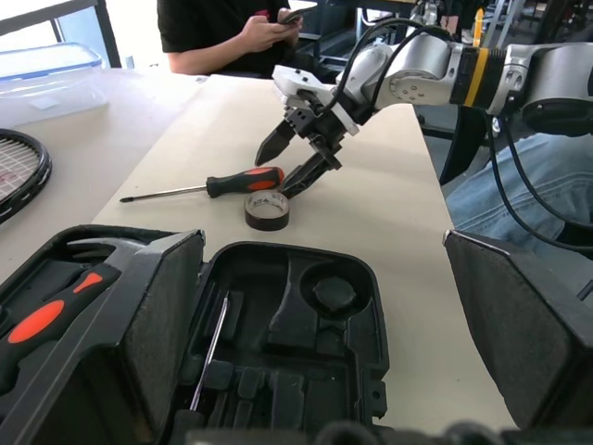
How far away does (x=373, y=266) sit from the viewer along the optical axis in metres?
0.35

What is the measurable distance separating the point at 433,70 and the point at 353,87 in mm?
80

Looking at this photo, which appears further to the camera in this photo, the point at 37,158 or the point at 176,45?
the point at 176,45

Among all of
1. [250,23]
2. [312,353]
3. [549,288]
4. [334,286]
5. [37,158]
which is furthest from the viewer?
[250,23]

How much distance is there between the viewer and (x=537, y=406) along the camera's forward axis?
6.6cm

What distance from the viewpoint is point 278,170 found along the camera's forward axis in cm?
43.8

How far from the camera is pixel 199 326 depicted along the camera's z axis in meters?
0.26

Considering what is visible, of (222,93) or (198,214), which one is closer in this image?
(198,214)

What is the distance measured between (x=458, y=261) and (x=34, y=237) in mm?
410

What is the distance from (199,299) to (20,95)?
503 mm

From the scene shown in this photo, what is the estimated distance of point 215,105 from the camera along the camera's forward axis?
0.64 meters

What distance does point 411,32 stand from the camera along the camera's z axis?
35.4 cm

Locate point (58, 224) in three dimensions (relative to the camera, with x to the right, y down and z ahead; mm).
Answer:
(-251, 2, 385)

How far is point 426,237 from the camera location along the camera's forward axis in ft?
1.26

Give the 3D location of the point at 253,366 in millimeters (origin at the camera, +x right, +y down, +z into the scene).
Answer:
(-29, 98, 249)

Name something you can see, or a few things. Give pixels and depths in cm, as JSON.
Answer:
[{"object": "thin metal shaft", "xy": [211, 348], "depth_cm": 25.3}, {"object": "seated person", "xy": [231, 31], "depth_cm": 104.6}]

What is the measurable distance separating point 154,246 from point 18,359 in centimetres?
22.8

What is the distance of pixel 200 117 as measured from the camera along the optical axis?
0.60 meters
